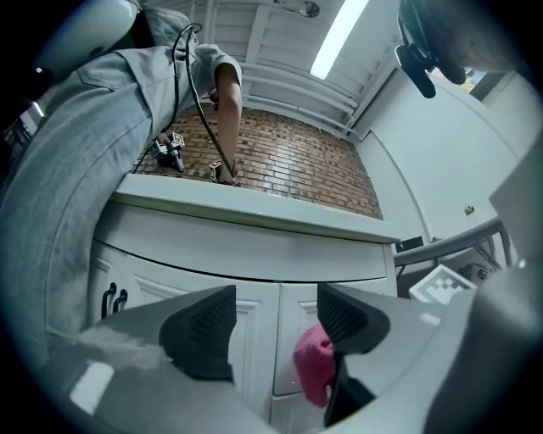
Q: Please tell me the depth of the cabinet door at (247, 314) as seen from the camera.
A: 17.0 centimeters
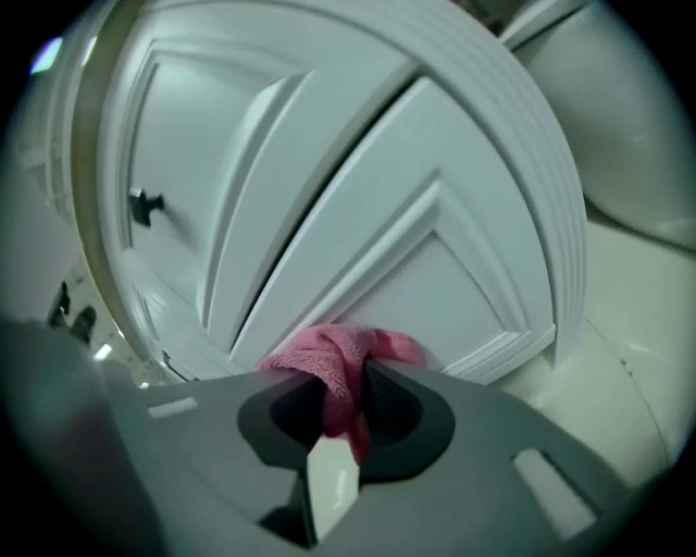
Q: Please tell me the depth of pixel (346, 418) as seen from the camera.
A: 8.4 centimeters
